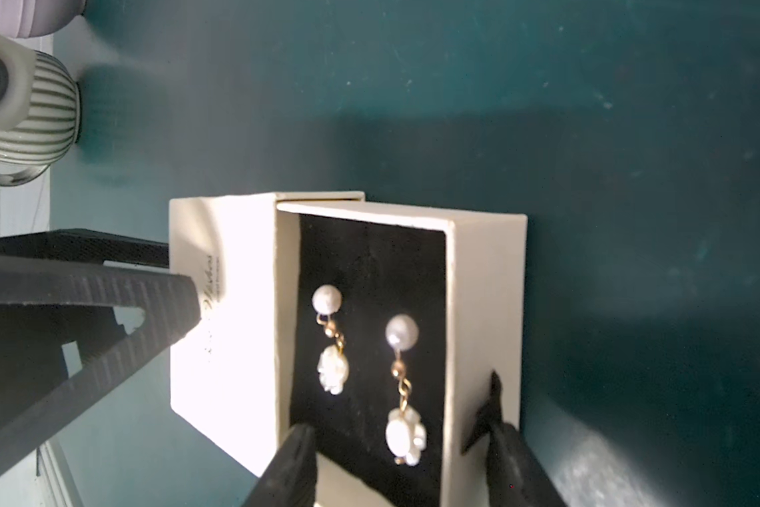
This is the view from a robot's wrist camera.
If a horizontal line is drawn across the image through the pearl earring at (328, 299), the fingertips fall below it.
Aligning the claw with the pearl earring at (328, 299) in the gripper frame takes 0.7 inches left and 0.1 inches up.
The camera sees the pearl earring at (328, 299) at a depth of 5.2 inches.
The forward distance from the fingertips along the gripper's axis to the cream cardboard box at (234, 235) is 2.5 inches.
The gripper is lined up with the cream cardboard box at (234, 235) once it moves 2.0 inches left and 0.5 inches up.
